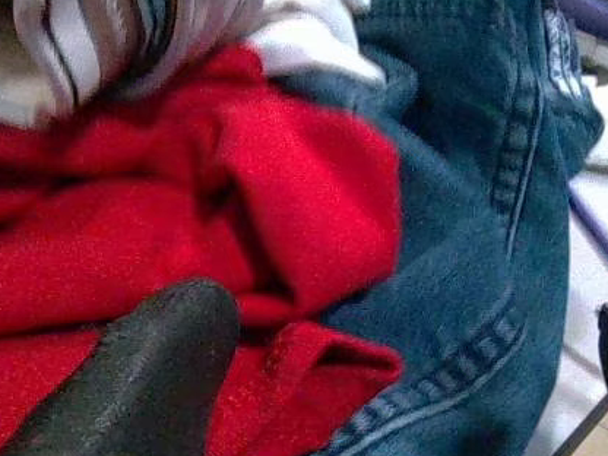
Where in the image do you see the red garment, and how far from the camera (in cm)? x=117, y=193, 12.4 centimetres
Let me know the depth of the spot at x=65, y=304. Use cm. 10.6 centimetres
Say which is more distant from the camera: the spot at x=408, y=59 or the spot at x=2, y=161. the spot at x=408, y=59
